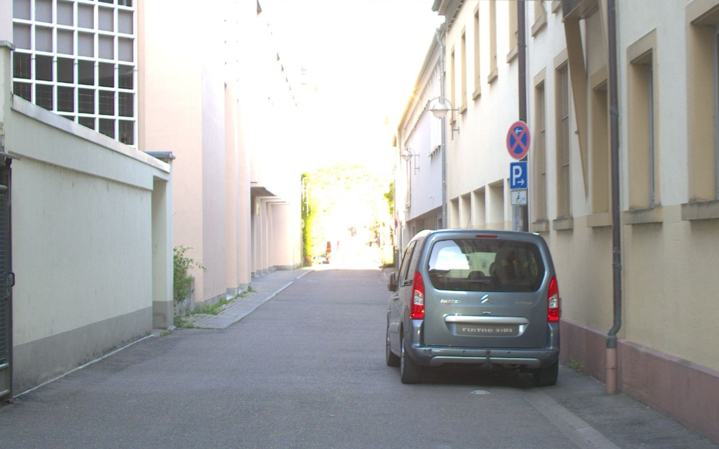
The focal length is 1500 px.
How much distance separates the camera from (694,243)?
1270 cm

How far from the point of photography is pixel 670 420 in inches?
532

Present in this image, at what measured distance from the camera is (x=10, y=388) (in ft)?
45.1

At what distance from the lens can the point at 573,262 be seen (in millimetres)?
20378

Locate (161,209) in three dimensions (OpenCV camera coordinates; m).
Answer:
(-3.25, -0.24, 24.54)

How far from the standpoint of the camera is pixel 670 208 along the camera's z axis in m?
13.5

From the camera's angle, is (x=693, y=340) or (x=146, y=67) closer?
(x=693, y=340)

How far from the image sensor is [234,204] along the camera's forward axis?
3765cm

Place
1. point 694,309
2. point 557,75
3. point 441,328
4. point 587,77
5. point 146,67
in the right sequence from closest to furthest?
point 694,309 → point 441,328 → point 587,77 → point 557,75 → point 146,67

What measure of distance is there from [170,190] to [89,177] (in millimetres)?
8945

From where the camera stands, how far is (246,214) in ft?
139

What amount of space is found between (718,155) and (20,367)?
6.74m

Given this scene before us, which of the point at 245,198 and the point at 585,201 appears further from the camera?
the point at 245,198

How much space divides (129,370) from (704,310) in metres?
8.86

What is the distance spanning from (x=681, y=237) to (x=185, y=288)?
1574 centimetres

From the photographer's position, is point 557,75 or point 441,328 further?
point 557,75

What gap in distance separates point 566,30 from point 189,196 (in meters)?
13.9

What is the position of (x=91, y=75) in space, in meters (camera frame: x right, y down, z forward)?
(-5.65, -3.12, 31.57)

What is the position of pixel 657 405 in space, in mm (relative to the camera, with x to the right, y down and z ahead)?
(2827, 1705, 14191)

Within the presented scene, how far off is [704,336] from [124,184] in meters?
10.6

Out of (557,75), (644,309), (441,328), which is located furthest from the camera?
(557,75)

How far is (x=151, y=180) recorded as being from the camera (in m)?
23.3

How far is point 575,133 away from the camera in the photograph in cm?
2035
